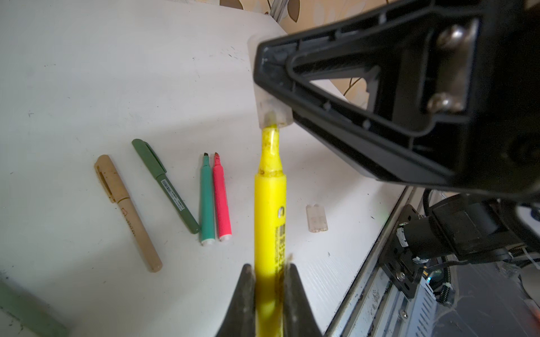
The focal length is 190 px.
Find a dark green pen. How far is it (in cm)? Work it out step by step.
Pixel: (143, 149)
Edge pixels: (136, 139), (198, 231)
Size in the image = √((198 - 136)² + (231 - 139)²) = 111 px
Actual size ≈ 13.6 cm
Depth = focal length × actual size / size in the image = 190 × 13.6 / 111 = 23.3 cm
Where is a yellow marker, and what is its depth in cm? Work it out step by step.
Pixel: (267, 293)
Edge pixels: (254, 231), (284, 231)
Size in the image = 284 - 254 = 30 px
Actual size ≈ 1.3 cm
Depth = focal length × actual size / size in the image = 190 × 1.3 / 30 = 8.2 cm
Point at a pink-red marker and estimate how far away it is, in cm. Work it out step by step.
Pixel: (222, 207)
Edge pixels: (216, 152), (225, 240)
Size in the image = √((225 - 216)² + (240 - 152)²) = 88 px
Actual size ≈ 11.7 cm
Depth = focal length × actual size / size in the image = 190 × 11.7 / 88 = 25.3 cm
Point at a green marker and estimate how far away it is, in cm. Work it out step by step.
Pixel: (207, 186)
Edge pixels: (206, 153), (208, 244)
Size in the image = √((208 - 206)² + (244 - 153)²) = 91 px
Actual size ≈ 11.7 cm
Depth = focal length × actual size / size in the image = 190 × 11.7 / 91 = 24.4 cm
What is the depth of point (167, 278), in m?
0.190
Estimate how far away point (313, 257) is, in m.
0.271
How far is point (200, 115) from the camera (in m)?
0.313
